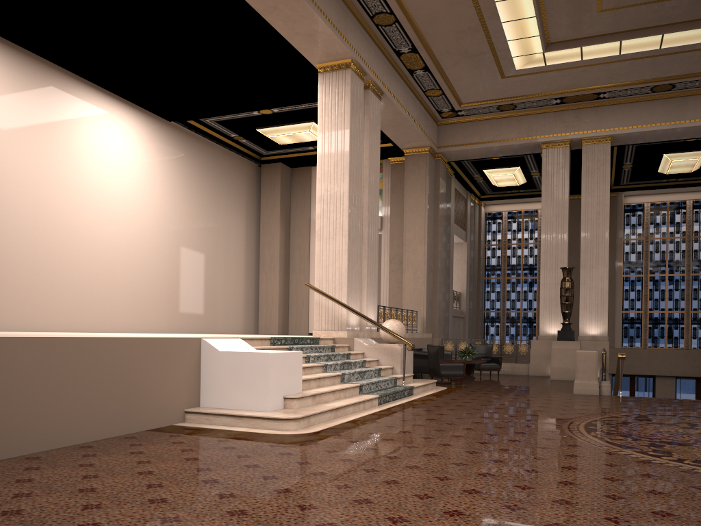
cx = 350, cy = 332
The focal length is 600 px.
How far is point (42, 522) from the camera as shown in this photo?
3.23 meters

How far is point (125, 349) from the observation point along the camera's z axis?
5982 mm

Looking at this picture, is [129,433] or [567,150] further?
[567,150]

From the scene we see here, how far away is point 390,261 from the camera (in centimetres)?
1815

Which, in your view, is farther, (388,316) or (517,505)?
(388,316)

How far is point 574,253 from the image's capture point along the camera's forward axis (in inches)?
885

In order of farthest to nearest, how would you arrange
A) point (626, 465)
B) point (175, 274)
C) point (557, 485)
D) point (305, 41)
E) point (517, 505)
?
point (175, 274) > point (305, 41) > point (626, 465) > point (557, 485) > point (517, 505)

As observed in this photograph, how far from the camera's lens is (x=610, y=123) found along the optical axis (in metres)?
15.7

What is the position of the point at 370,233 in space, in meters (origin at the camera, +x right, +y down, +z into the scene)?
(0.41, -2.10, 12.79)

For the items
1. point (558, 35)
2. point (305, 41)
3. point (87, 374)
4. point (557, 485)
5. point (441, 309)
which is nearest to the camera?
point (557, 485)

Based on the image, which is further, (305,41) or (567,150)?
(567,150)

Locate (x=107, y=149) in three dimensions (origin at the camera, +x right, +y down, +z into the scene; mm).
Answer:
(-5412, -4059, 13413)

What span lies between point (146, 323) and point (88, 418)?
9.51 metres

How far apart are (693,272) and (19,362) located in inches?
886

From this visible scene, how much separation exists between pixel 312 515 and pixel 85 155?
11.9 m

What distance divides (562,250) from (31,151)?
42.0 feet

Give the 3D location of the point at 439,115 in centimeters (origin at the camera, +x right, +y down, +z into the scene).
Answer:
(251, -610, 1697)

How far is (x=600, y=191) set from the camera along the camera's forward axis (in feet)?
52.3

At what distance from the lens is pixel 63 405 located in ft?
17.4

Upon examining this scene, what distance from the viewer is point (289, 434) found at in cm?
617

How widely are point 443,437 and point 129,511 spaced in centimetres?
347

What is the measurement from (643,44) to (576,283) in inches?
422

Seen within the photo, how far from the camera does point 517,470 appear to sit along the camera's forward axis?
470 cm
